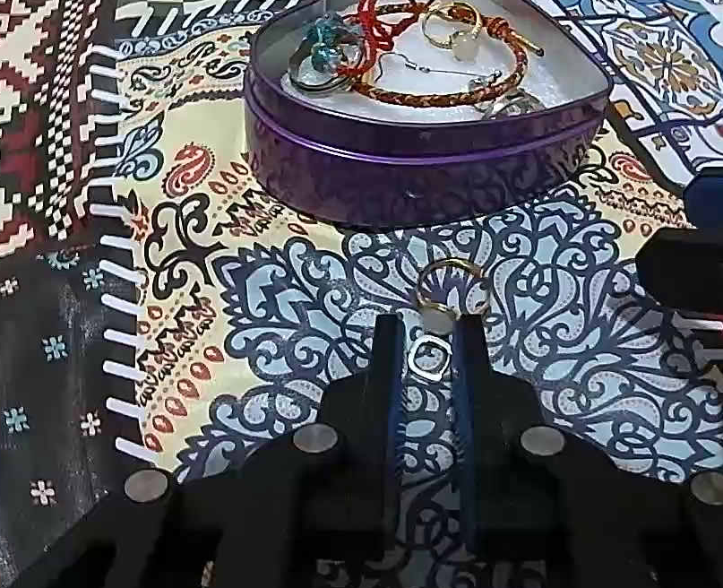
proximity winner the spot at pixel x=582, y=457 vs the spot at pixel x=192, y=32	spot at pixel x=582, y=457
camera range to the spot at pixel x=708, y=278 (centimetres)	9.6
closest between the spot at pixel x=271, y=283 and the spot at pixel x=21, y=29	spot at pixel x=271, y=283
